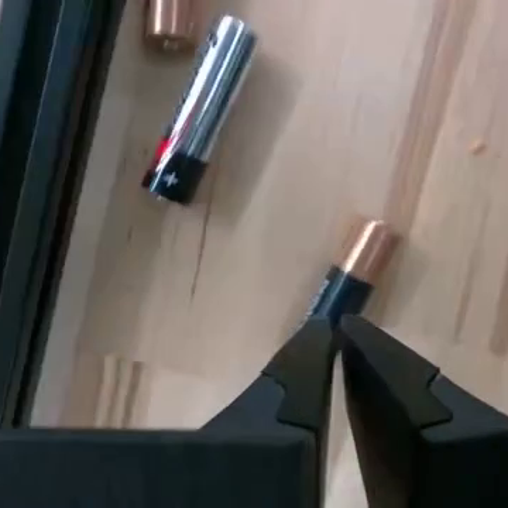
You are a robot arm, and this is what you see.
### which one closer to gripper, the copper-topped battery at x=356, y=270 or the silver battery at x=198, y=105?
The copper-topped battery.

